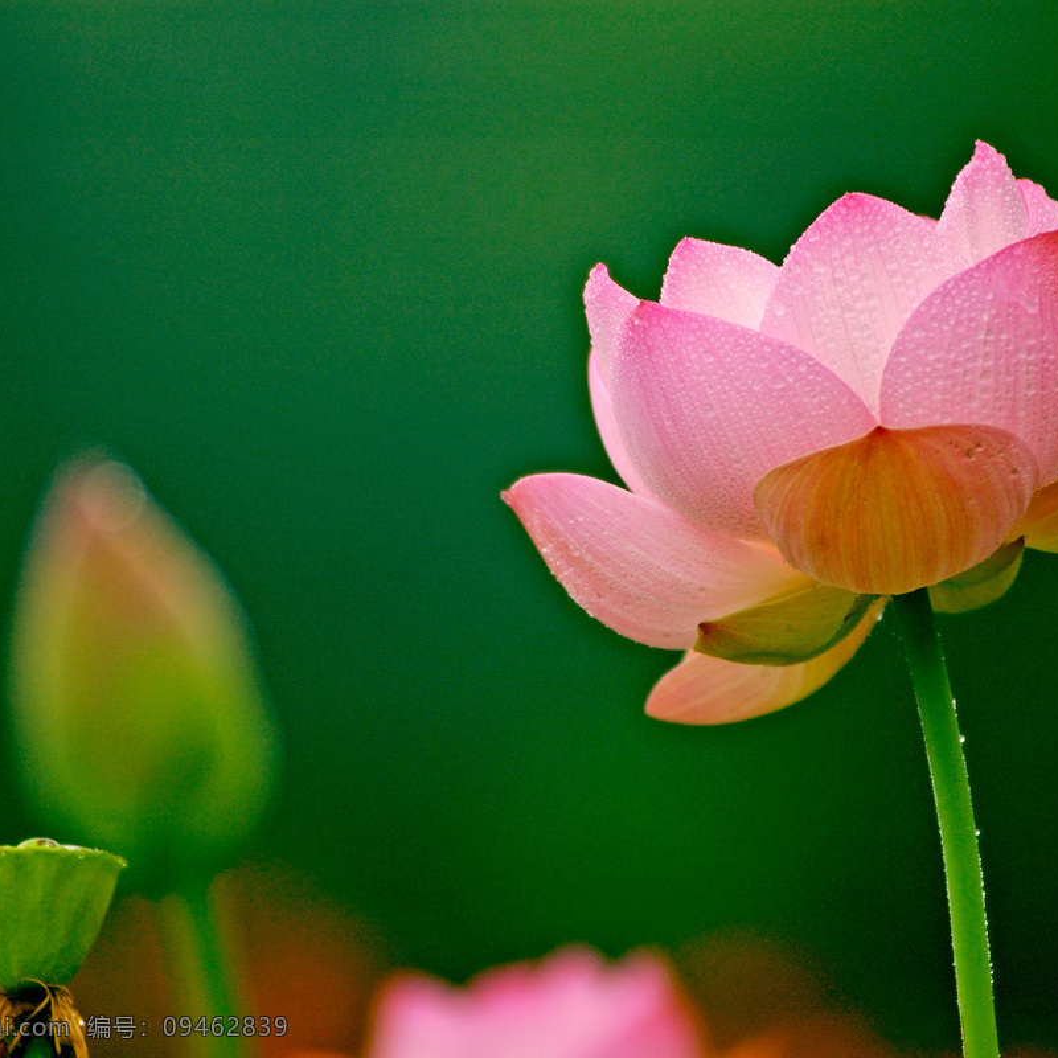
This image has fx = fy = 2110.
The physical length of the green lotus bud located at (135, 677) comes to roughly 11.9 cm.
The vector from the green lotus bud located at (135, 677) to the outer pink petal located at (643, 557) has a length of 15.7 cm.
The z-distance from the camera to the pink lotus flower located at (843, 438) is 60.0 cm.
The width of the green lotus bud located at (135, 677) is 6.8 cm.
